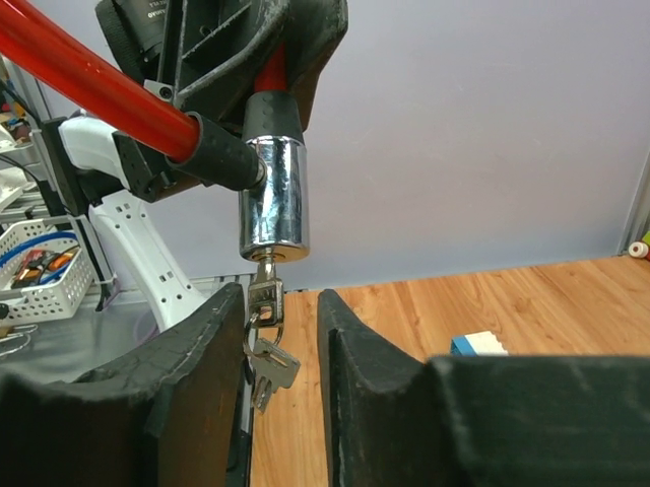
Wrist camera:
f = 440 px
Compared with pixel (241, 74), pixel (491, 254) is farther from the lens by 70.6 centimetres.
The additional distance from the camera to pixel (537, 134), beyond pixel (235, 324), is 63.8 centimetres.
In this image, the depth of pixel (310, 37) is roughly 14.7 centimetres.
The depth at pixel (504, 194) is 80.4 centimetres.
